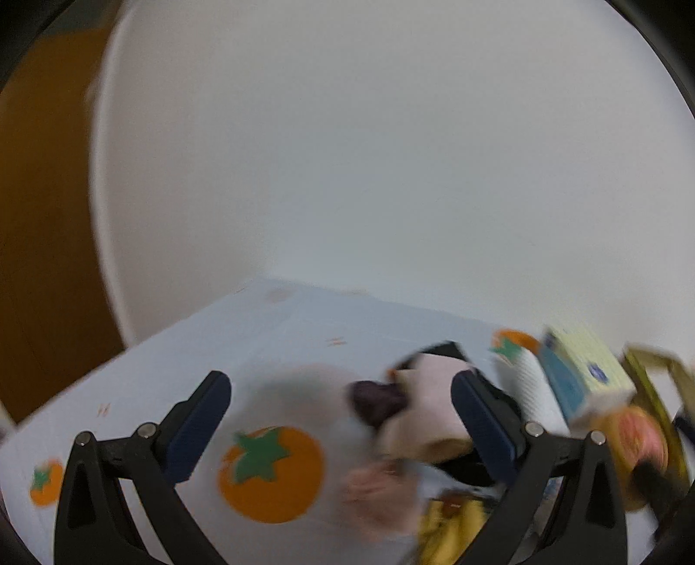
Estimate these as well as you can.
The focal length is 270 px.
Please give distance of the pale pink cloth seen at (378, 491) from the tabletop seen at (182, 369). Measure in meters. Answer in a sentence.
The straight-line distance between the pale pink cloth seen at (378, 491) and the tabletop seen at (182, 369) is 0.218 meters.

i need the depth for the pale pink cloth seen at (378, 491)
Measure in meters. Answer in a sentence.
The distance between the camera and the pale pink cloth seen at (378, 491) comes out to 0.129 meters.

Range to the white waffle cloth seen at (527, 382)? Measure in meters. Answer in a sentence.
Seen from the camera, the white waffle cloth seen at (527, 382) lies at a depth of 0.207 meters.

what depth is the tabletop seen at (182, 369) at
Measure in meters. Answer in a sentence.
In camera coordinates, the tabletop seen at (182, 369) has a depth of 0.231 meters.

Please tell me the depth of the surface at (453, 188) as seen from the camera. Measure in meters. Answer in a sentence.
Relative to the camera, the surface at (453, 188) sits at a depth of 0.310 meters.

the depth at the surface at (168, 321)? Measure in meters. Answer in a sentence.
From the lens, the surface at (168, 321) is about 0.735 meters away.

